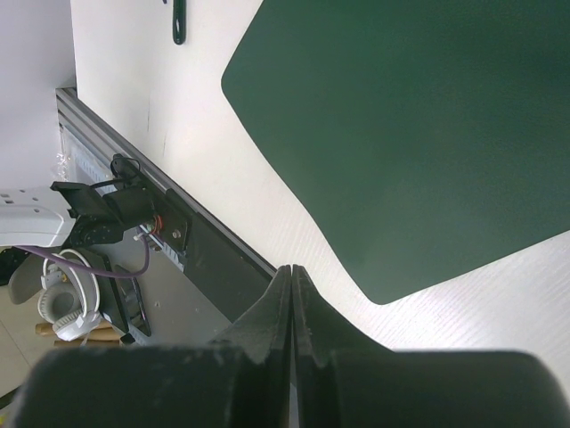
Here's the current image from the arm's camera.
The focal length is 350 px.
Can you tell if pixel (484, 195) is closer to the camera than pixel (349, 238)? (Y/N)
Y
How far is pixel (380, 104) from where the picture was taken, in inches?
11.4
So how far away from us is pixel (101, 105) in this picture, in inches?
21.9
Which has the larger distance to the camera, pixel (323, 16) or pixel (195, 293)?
pixel (195, 293)
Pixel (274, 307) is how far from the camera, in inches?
3.9
